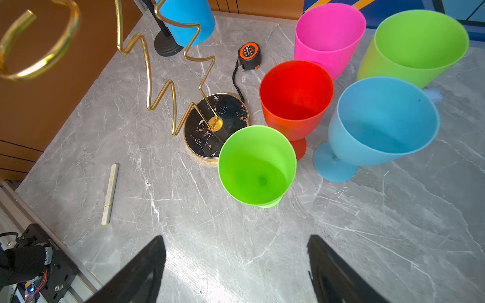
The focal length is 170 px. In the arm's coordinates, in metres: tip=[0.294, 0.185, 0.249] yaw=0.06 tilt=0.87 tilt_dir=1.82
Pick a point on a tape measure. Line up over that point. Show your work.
Tape measure: pixel (250, 57)
Where the gripper would land: (267, 229)
Error right in the image ≈ -0.016 m
Error up in the image ≈ 0.350 m
Image right, in the arm's axes = (cos(yaw), sin(yaw)) = (cos(0.06), sin(0.06)) = (0.998, 0.060)
Image up, in the arm's axes = (-sin(yaw), cos(yaw)) = (-0.060, 0.998)
Move = error right * image right + error up * image up = -0.016 * (0.998, 0.060) + 0.350 * (-0.060, 0.998) = (-0.037, 0.348) m
Goal = tip + move = (0.294, 0.185) + (-0.037, 0.348) = (0.257, 0.533) m
Length of the move = sqrt((-0.037)^2 + 0.348^2) = 0.350 m
Already lined up (within 0.02 m)? 0.350 >= 0.02, so no
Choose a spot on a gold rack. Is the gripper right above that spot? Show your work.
Gold rack: pixel (214, 123)
Where the gripper would land: (267, 229)
Error right in the image ≈ -0.102 m
Error up in the image ≈ 0.201 m
Image right, in the arm's axes = (cos(yaw), sin(yaw)) = (cos(0.06), sin(0.06)) = (0.998, 0.060)
Image up, in the arm's axes = (-sin(yaw), cos(yaw)) = (-0.060, 0.998)
Move = error right * image right + error up * image up = -0.102 * (0.998, 0.060) + 0.201 * (-0.060, 0.998) = (-0.114, 0.194) m
Goal = tip + move = (0.294, 0.185) + (-0.114, 0.194) = (0.180, 0.379) m
Length of the move = sqrt((-0.114)^2 + 0.194^2) = 0.225 m
Lined up (within 0.02 m)? 0.225 >= 0.02, so no
